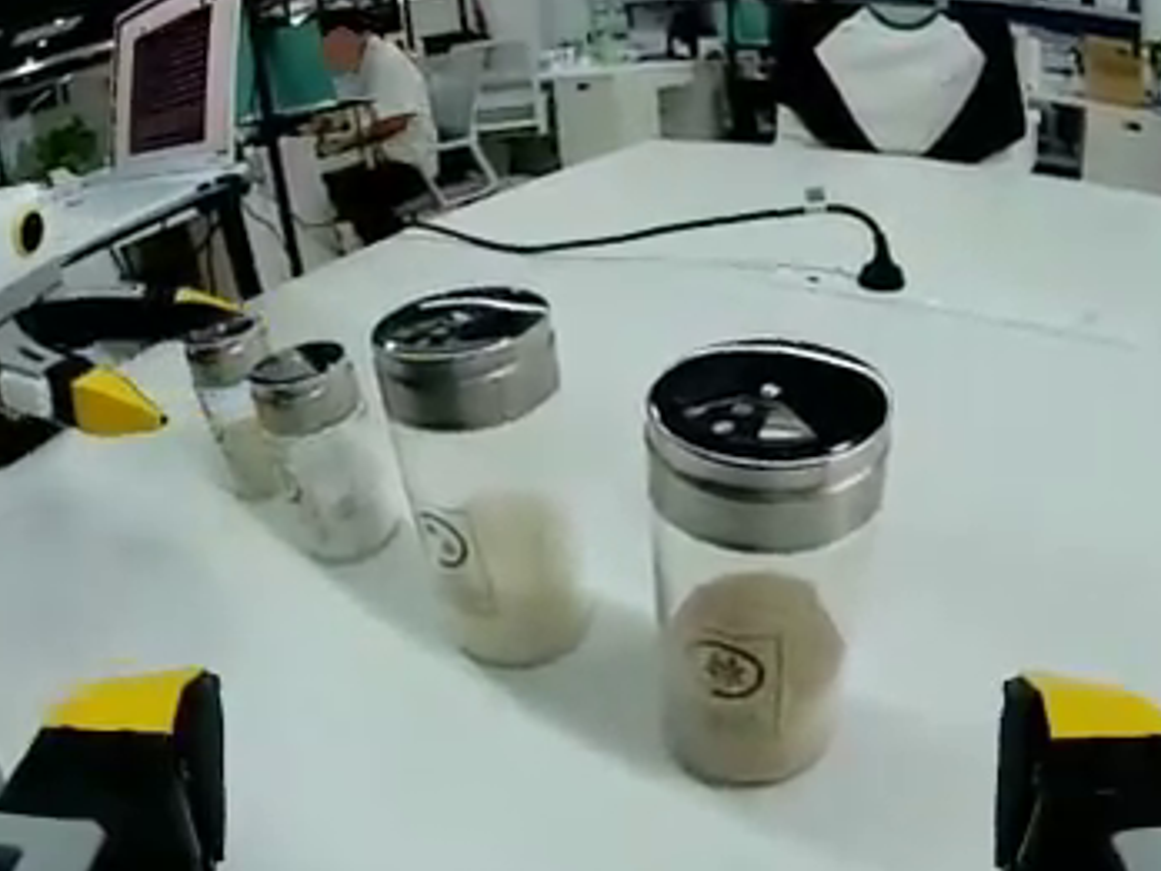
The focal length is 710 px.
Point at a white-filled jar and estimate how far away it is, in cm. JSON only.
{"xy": [465, 362], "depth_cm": 18.1}
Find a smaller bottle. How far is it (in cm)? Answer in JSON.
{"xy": [228, 345], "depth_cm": 29.5}
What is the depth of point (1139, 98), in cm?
198.7
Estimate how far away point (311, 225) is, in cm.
211.6
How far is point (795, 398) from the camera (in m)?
0.145
